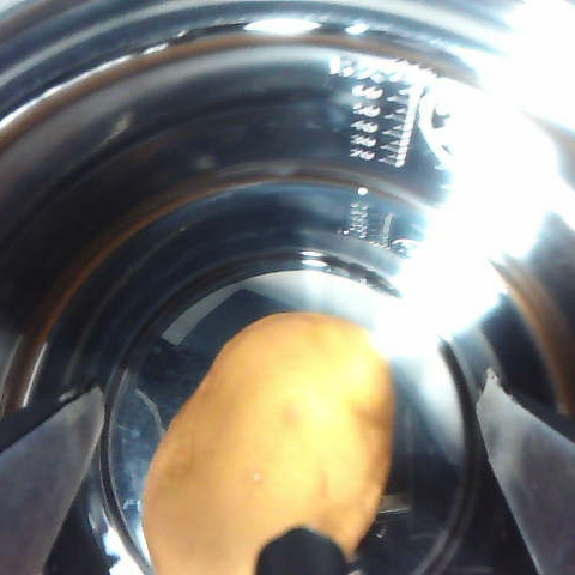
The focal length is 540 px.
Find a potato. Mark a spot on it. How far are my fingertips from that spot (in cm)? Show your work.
Where the fingertips would meet: pixel (291, 389), depth ≈ 13.4 cm
Potato: pixel (276, 448), depth ≈ 12.8 cm
Forward = object depth - fingertip depth = 12.8 - 13.4 = -0.6 cm
Right of the fingertips ≈ -0.4 cm
Down from the fingertips ≈ 1.3 cm
Distance = √(forward² + right² + down²) = √((-0.6)² + (-0.4)² + 1.3²) = 1.5 cm
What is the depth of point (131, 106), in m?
0.139
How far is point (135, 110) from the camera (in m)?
0.141
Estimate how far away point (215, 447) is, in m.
0.132
